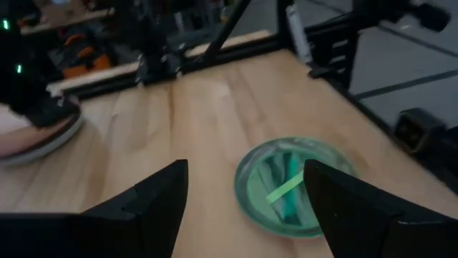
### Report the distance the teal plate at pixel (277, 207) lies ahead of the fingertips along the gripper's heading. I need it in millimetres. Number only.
153

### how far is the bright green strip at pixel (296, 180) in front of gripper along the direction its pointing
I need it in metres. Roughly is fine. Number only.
0.19

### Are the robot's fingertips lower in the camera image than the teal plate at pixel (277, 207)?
no

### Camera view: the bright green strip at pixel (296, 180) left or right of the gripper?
right

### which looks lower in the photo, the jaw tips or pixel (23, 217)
pixel (23, 217)

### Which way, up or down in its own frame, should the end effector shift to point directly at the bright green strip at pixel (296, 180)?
down

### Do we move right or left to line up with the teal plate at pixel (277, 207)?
right

